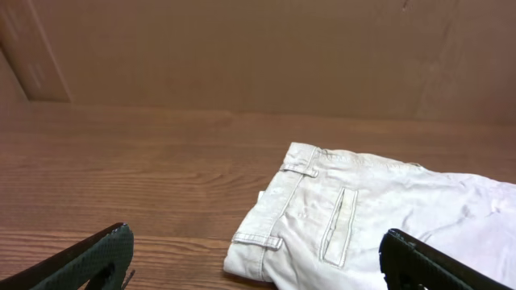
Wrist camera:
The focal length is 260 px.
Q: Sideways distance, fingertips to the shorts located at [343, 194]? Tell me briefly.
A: Probably 10.6 cm to the right.
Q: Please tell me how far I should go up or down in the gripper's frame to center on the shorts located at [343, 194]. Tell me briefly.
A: It's 12.7 cm down.
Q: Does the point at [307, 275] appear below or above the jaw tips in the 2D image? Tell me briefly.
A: In the 2D image, the point at [307, 275] is below the jaw tips.
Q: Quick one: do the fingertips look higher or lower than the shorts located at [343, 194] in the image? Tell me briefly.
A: In the image, the fingertips appear lower than the shorts located at [343, 194].
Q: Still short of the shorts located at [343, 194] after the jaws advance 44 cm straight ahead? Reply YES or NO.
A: NO
